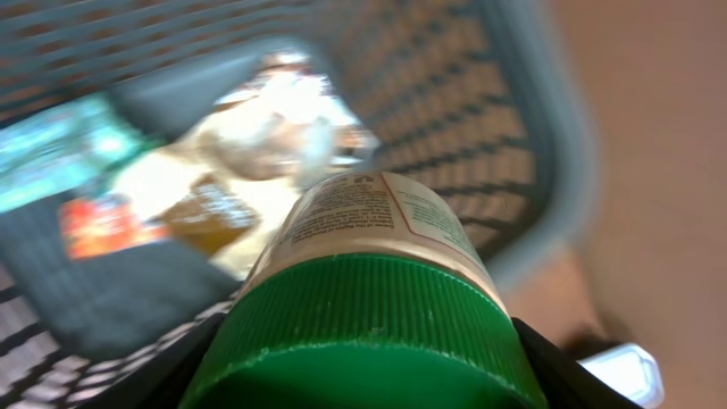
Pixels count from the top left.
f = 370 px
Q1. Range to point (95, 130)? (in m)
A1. 0.312m

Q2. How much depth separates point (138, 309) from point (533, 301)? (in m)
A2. 0.240m

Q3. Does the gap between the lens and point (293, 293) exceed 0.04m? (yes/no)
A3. yes

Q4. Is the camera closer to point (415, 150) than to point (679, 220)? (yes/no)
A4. yes

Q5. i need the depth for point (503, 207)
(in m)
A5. 0.276m

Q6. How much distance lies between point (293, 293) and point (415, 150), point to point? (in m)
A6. 0.322m

